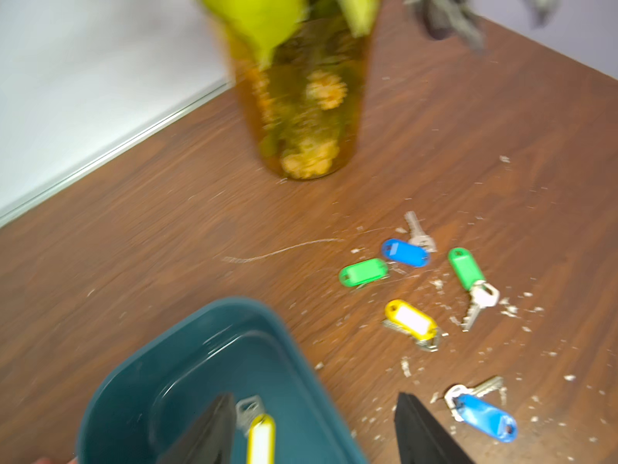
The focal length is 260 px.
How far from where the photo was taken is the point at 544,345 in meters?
0.235

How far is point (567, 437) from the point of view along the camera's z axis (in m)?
0.202

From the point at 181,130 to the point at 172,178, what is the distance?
0.085 meters

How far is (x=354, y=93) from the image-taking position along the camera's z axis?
27.3 centimetres

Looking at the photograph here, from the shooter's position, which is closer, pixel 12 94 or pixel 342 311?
pixel 342 311

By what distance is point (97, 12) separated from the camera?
324 mm

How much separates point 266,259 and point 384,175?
177 mm

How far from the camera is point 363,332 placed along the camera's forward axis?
0.249m

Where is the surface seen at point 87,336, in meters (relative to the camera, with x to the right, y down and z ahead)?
(-0.235, 0.103, 0.268)

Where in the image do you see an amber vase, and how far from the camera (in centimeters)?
(299, 120), 27.4 centimeters

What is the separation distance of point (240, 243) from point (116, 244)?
15.5 cm

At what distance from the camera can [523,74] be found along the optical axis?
1.312ft

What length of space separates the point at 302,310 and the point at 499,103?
384mm

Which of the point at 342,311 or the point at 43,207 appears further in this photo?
the point at 43,207

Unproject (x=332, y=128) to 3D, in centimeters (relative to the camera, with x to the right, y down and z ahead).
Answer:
(2.5, -10.3, 29.0)

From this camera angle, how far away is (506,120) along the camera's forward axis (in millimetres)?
362

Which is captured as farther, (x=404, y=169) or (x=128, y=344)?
(x=404, y=169)

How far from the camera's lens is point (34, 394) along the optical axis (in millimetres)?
246
